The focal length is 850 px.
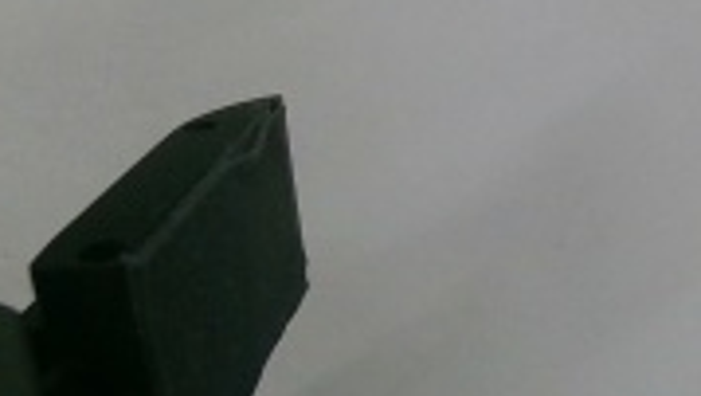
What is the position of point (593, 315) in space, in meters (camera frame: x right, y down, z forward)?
(0.046, 0.022, 0.156)

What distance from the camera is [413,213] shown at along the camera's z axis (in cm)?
16.3

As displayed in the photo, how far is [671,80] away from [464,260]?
0.067 meters

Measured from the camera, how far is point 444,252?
160 mm

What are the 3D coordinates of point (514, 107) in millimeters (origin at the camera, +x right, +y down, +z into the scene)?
(35, -19, 176)

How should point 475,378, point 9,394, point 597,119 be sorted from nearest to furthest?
point 9,394, point 475,378, point 597,119

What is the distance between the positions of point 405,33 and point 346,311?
0.063m

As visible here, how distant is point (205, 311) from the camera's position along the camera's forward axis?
87mm

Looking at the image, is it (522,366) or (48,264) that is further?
(522,366)

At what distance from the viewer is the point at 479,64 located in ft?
0.590

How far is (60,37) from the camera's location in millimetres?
175

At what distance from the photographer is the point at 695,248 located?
0.536 ft

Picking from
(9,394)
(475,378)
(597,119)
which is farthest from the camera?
(597,119)

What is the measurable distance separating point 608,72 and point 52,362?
5.38 inches

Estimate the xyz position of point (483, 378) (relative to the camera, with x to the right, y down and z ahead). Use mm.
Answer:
(24, 32, 150)

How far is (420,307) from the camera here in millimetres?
155

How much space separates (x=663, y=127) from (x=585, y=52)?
2.4cm

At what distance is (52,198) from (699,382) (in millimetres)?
120

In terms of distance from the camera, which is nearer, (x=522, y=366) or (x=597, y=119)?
(x=522, y=366)

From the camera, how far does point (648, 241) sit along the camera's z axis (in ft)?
0.538

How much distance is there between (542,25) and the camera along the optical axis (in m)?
0.186

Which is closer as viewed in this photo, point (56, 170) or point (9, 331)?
point (9, 331)

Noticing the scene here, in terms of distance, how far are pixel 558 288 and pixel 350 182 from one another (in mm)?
44
